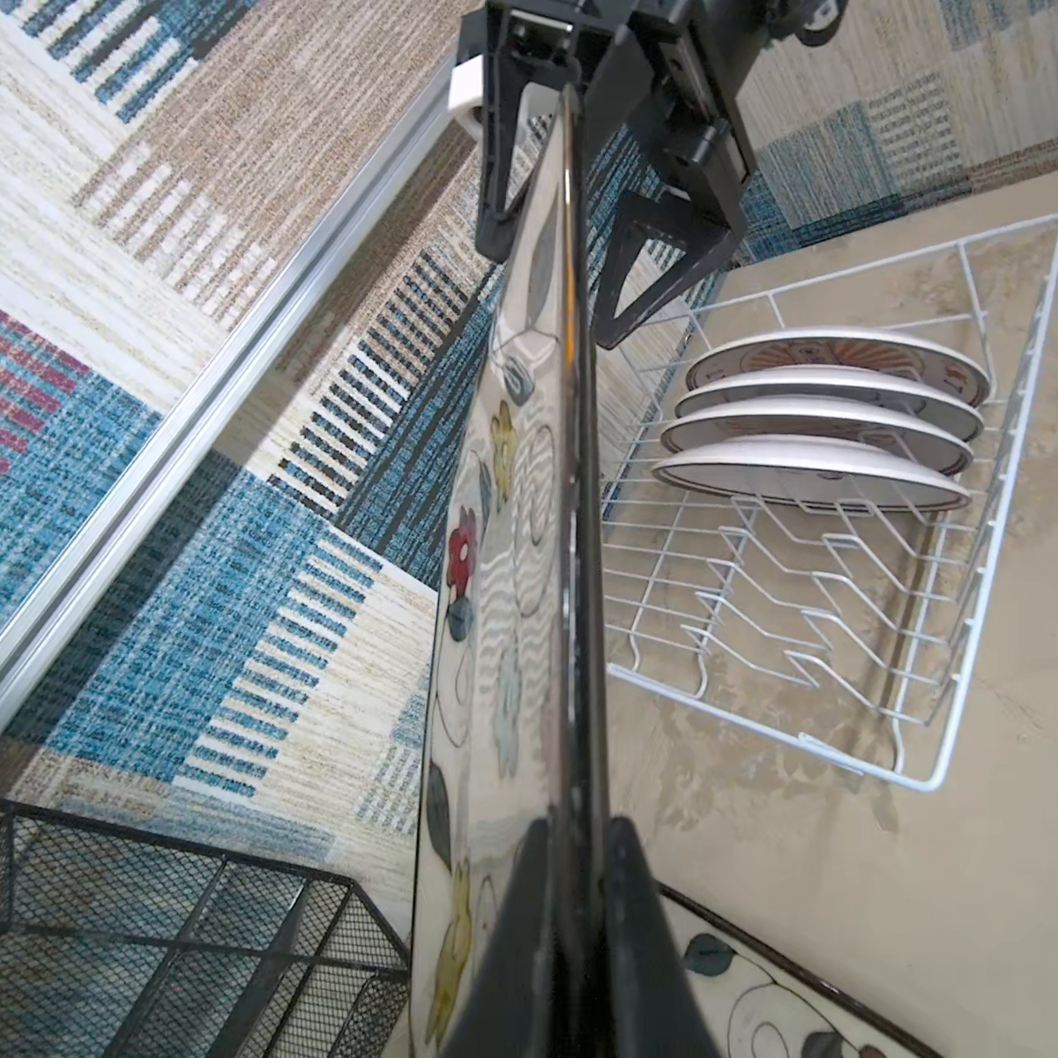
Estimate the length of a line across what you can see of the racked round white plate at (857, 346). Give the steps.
Physical size ≈ 16.5 cm
Edges: (707, 354), (985, 371)
Size in the image = √((985 − 707)² + (371 − 354)²) = 279 px
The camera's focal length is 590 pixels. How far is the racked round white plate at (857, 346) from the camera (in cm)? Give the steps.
Distance from the camera = focal length × physical size / size in the image = 590 × 16.5 / 279 = 34.9 cm
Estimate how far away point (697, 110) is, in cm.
23.2
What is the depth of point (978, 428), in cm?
36.4
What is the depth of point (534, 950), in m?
0.061
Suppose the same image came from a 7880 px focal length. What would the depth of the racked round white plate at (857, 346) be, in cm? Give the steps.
Distance from the camera = focal length × physical size / size in the image = 7880 × 16.5 / 279 = 466.0 cm
